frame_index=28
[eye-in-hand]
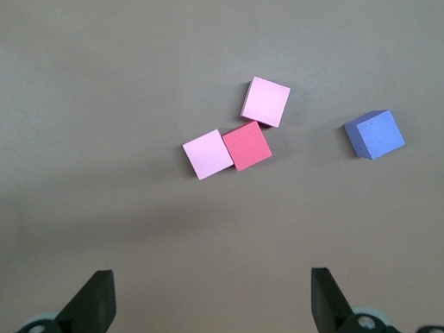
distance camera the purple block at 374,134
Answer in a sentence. It's roughly 507mm from the lens.
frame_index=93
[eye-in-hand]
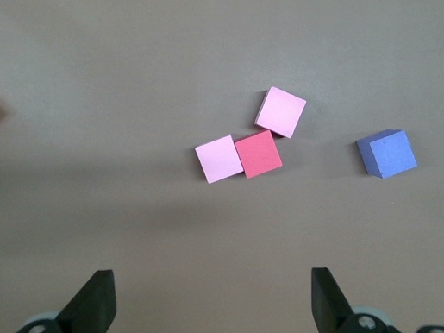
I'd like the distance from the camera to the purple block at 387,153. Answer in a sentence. That's 505mm.
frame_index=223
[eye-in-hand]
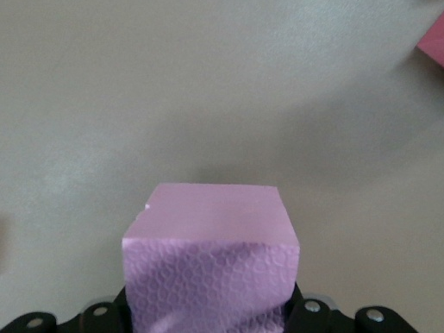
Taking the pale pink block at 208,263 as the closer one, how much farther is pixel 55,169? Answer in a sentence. The gap is 184mm.
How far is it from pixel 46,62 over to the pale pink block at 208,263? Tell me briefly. About 247mm apart.
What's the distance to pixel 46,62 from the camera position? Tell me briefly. Depth: 279mm.
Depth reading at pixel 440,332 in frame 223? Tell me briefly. About 290mm from the camera.
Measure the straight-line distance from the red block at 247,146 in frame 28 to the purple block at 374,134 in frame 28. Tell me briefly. Around 199mm.
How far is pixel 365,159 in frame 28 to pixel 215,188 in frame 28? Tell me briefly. About 268mm.
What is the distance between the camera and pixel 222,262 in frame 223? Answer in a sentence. Pixel 222,262 in frame 223 sits about 117mm away.
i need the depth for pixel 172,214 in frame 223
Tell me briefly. 135mm from the camera.
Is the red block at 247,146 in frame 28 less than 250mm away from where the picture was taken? No.
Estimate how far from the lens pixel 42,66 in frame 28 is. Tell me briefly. Somewhere near 557mm.
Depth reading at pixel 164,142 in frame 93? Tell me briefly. Close to 581mm.
